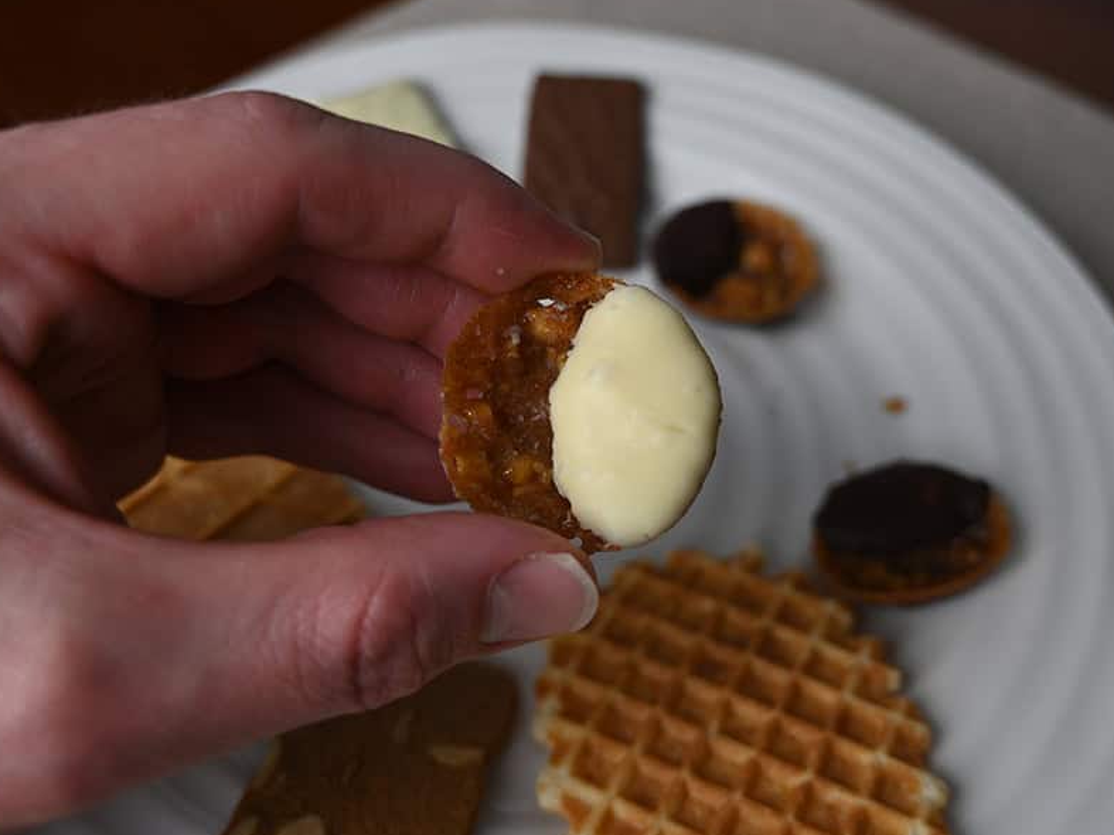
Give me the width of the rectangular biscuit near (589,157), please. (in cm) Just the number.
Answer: 2.5
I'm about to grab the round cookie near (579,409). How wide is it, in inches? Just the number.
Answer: 1.5
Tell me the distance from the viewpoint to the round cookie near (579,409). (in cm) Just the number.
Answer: 23.5
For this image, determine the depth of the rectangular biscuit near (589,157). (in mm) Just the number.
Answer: 348
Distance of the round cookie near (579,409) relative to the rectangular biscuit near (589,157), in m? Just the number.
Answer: 0.124
